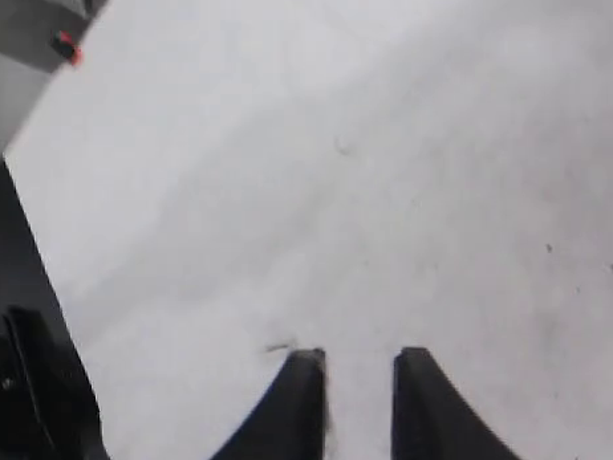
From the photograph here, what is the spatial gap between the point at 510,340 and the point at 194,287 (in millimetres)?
230

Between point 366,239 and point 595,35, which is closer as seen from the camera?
point 595,35

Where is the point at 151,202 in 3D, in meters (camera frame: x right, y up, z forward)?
(-0.119, 0.022, 0.516)

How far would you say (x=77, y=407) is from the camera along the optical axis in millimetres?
485

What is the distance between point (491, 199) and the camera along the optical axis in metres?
0.319

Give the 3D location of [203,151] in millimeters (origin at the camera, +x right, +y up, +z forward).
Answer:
(-77, 59, 495)

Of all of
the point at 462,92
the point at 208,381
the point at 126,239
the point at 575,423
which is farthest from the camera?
the point at 126,239

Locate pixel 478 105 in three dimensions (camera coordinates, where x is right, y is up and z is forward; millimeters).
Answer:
(92, 67, 345)

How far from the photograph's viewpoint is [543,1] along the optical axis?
1.120 ft

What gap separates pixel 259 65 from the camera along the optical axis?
1.607 feet

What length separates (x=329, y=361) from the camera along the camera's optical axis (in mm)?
349

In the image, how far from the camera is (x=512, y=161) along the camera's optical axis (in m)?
0.318

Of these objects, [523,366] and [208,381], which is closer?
[523,366]

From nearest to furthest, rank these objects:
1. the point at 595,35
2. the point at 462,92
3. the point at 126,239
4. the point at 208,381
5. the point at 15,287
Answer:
1. the point at 595,35
2. the point at 462,92
3. the point at 208,381
4. the point at 126,239
5. the point at 15,287

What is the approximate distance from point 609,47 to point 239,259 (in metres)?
0.248

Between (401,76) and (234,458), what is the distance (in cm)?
33.8

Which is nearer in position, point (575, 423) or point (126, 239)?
point (575, 423)

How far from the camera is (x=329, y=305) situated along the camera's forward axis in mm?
363

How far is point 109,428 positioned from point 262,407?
0.394 meters

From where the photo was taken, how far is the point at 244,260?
422 millimetres

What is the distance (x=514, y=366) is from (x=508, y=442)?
32 mm

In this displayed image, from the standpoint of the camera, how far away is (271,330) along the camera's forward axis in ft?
1.262

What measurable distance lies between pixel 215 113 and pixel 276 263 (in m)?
0.158
